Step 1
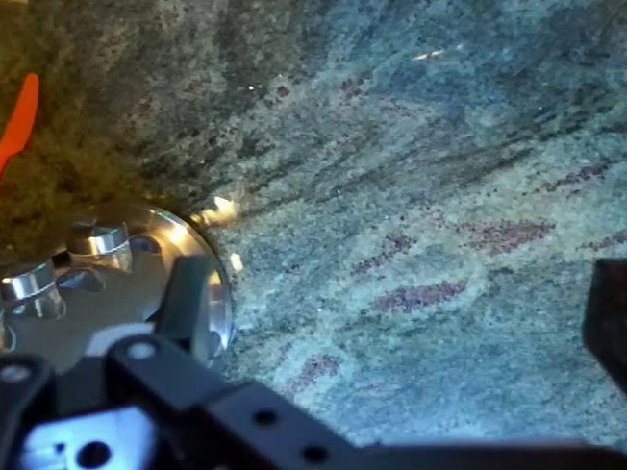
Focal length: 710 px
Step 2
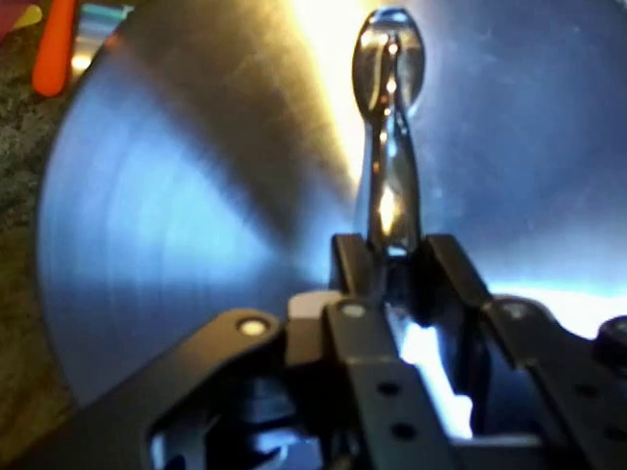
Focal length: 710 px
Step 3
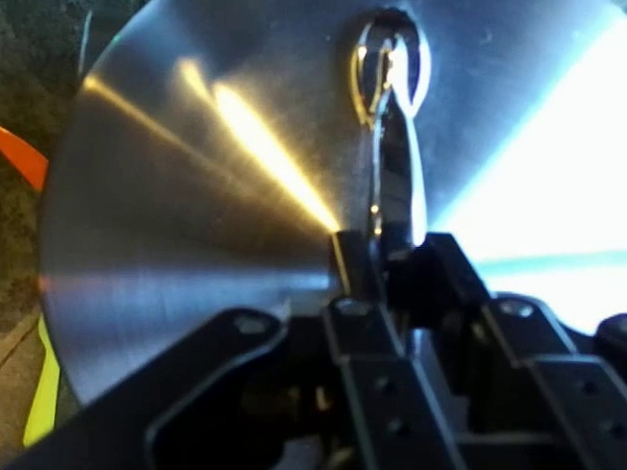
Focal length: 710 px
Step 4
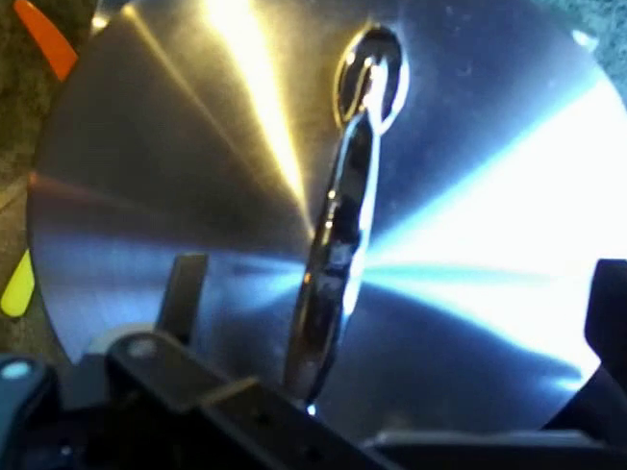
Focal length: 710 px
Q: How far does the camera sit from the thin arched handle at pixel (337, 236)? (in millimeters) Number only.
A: 183
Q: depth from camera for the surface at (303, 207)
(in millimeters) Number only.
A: 196
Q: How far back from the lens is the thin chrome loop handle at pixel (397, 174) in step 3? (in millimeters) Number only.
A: 164
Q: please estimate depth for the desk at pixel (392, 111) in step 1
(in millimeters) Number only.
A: 584
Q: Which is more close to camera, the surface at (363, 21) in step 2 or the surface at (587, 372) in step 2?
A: surface at (587, 372) in step 2
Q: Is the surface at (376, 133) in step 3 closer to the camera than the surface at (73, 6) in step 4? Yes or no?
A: yes
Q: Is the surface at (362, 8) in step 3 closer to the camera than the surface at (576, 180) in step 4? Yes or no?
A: yes
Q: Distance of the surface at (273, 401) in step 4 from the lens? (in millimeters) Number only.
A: 95
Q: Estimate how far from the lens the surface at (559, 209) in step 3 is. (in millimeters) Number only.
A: 184
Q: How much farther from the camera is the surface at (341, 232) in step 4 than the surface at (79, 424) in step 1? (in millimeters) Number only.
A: 74
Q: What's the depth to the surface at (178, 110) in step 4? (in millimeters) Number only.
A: 192
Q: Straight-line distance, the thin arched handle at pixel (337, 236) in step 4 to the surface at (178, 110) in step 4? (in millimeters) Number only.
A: 56
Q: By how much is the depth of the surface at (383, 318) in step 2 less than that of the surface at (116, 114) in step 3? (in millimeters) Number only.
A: 46
